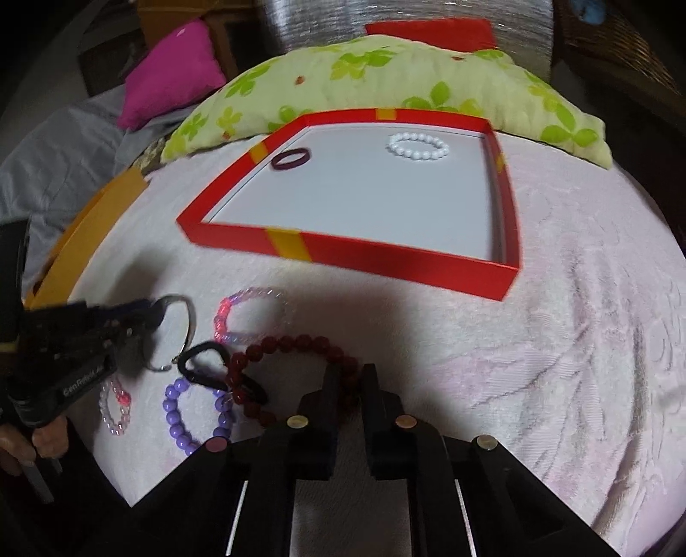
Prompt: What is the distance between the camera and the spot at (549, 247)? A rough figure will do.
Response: Maybe 16 cm.

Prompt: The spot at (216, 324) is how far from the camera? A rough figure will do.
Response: Approximately 16 cm.

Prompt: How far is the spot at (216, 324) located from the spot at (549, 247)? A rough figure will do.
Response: My estimate is 25 cm.

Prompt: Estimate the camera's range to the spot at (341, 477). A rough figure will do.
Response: Its depth is about 10 cm.

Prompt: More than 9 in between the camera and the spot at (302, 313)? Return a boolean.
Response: false

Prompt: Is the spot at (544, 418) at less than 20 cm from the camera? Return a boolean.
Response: true

